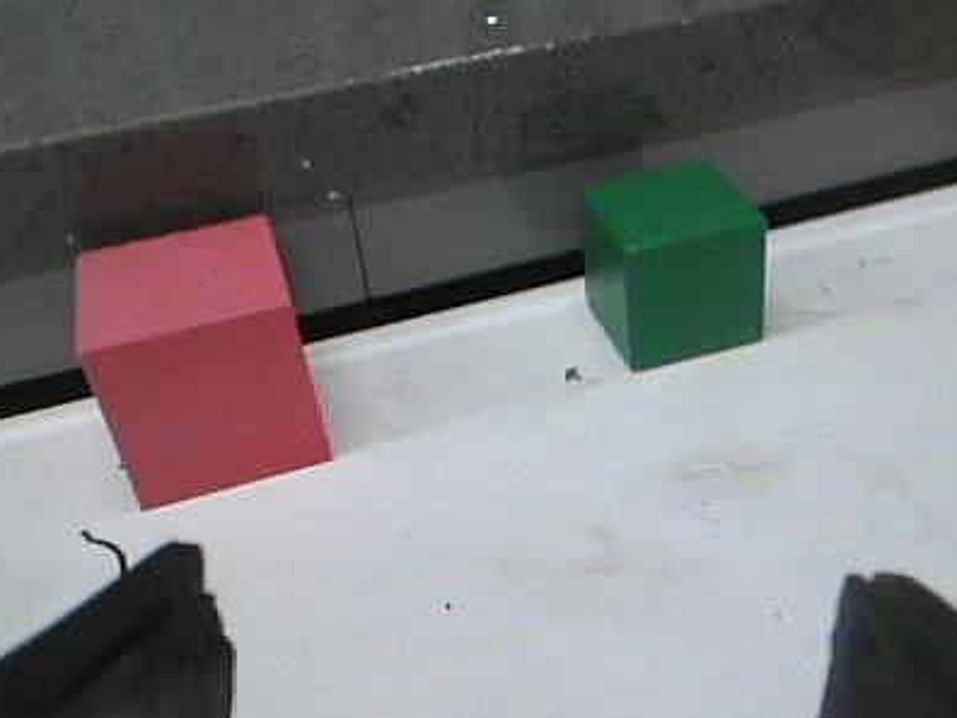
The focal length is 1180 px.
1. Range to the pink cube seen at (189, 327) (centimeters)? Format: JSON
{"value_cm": 33.2}
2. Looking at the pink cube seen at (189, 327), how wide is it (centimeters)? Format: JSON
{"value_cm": 5.8}
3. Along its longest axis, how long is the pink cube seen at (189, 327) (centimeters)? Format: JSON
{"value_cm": 8.1}
